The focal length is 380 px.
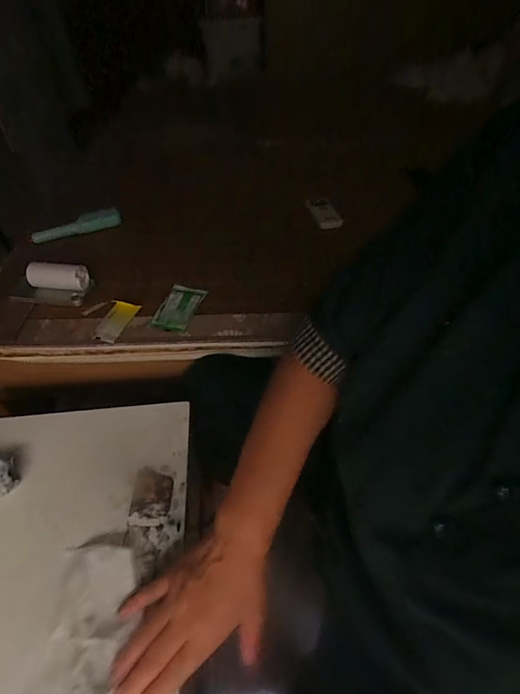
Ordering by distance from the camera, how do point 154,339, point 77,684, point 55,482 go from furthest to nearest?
point 154,339
point 55,482
point 77,684

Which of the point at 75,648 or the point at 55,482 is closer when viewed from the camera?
the point at 75,648

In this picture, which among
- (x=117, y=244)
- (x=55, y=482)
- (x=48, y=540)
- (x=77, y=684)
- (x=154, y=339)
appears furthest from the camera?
(x=117, y=244)

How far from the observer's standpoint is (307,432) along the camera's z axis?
0.359 m

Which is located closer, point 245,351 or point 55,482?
point 55,482

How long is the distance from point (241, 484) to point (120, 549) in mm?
160

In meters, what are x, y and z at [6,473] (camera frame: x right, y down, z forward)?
(-0.299, 0.149, 0.442)

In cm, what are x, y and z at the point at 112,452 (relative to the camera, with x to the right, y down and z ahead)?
(-18.9, 13.4, 48.1)

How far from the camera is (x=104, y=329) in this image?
2.043 ft

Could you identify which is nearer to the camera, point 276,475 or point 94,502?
point 276,475

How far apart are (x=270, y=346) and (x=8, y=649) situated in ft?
1.549

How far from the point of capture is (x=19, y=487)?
45.1 cm

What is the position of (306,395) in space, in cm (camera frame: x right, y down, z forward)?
(4.4, 4.7, 35.8)

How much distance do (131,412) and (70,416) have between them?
0.084m

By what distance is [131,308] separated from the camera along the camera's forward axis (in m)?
0.653

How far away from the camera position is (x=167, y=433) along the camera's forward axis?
1.647 ft

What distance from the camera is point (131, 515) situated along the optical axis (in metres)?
0.434

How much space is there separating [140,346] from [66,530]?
11.28 inches

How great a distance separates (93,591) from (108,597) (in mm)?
18

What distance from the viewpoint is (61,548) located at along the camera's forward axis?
406 millimetres

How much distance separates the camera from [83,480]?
0.459 metres

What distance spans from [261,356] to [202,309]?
0.140 metres

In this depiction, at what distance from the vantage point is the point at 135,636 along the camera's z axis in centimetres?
34.4
